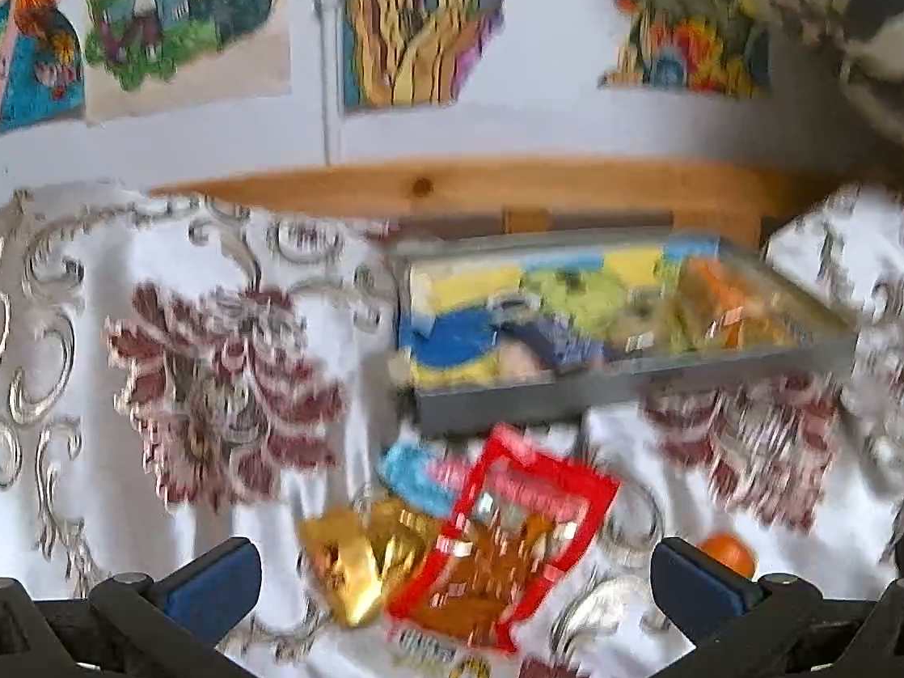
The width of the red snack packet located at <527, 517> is 0.07 m.
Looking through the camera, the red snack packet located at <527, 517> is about 0.32 m away.
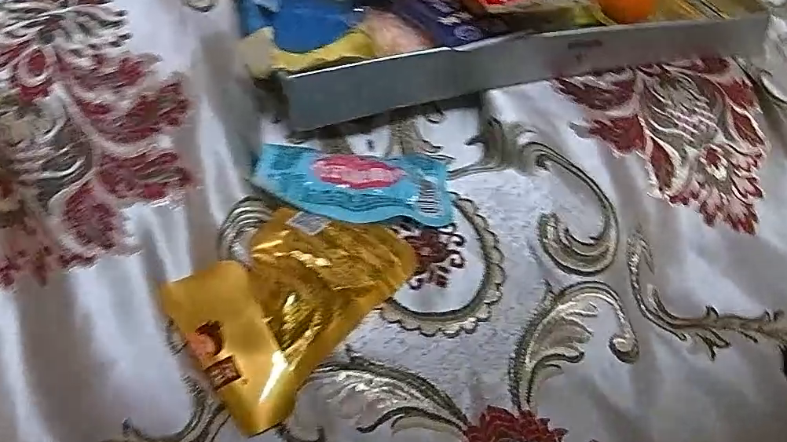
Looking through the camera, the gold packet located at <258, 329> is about 0.20 m away.
